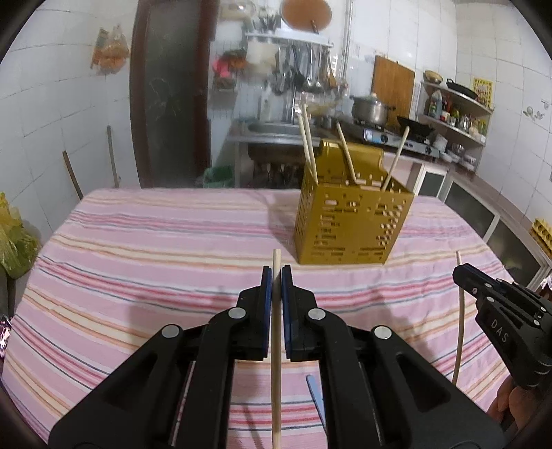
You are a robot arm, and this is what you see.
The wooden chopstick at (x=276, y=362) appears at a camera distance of 9.6 centimetres.
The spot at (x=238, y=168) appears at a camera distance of 106.3 centimetres.
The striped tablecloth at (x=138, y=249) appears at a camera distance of 28.8 centimetres.
